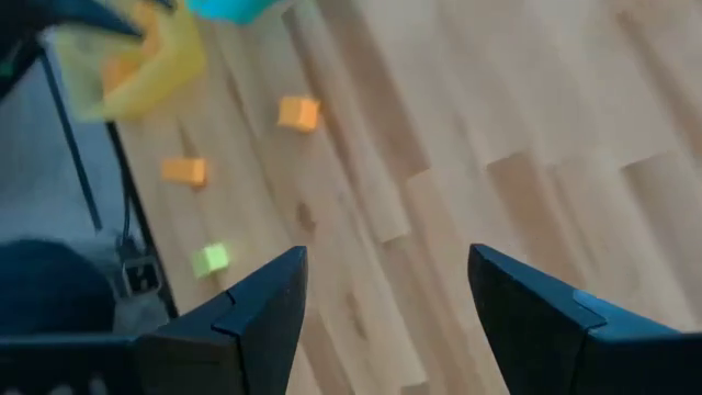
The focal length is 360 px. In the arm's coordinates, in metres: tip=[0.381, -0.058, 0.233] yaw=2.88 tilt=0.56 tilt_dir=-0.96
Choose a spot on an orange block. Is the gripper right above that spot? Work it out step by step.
Orange block: pixel (298, 108)
Going straight down, the gripper lands at: (483, 216)
Offset right in the image ≈ -0.176 m
Offset up in the image ≈ 0.107 m
Image right, in the arm's axes = (cos(yaw), sin(yaw)) = (cos(2.88), sin(2.88)) = (-0.966, 0.259)
Image up, in the arm's axes = (-sin(yaw), cos(yaw)) = (-0.259, -0.966)
Move = offset right × image right + offset up × image up = -0.176 × (-0.966, 0.259) + 0.107 × (-0.259, -0.966) = (0.142, -0.149) m
Target = tip + move = (0.381, -0.058) + (0.142, -0.149) = (0.523, -0.207) m
Length of the move = √(0.142² + (-0.149)²) = 0.206 m
Lined up (within 0.02 m)? 0.206 ≥ 0.02, so no
